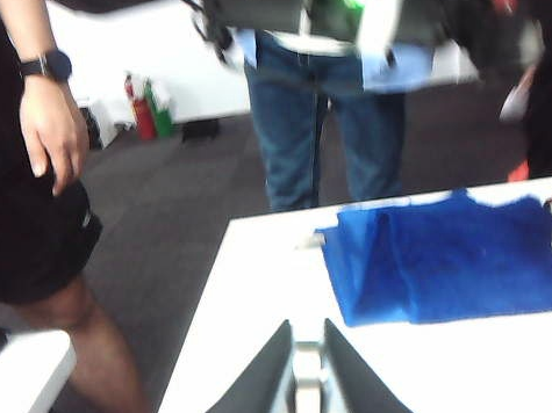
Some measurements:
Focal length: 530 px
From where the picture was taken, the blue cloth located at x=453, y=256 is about 46 centimeters away.
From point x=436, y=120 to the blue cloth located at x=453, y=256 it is 211 centimeters.
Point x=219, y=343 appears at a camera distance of 45 centimeters.
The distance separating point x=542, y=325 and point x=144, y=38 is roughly 301 centimeters.
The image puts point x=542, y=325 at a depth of 40 centimeters.
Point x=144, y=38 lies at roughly 305 centimeters from the camera.
